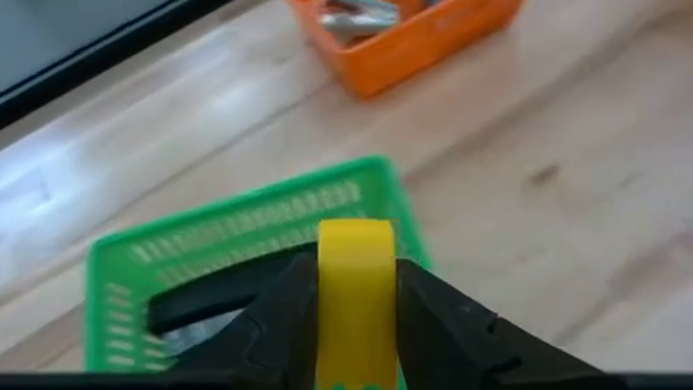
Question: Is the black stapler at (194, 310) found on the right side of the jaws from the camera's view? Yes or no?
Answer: No.

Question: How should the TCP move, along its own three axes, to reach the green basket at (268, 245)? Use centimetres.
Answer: Left: 3.4 centimetres / down: 4.8 centimetres / forward: 11.7 centimetres.

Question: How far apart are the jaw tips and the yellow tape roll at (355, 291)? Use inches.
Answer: 0.5 inches.

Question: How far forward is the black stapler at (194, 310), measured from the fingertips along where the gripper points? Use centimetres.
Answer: 8.9 centimetres.

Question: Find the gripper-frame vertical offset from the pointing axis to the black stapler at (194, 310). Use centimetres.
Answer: Down: 6.9 centimetres.

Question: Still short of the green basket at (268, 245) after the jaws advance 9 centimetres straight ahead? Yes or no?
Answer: Yes.

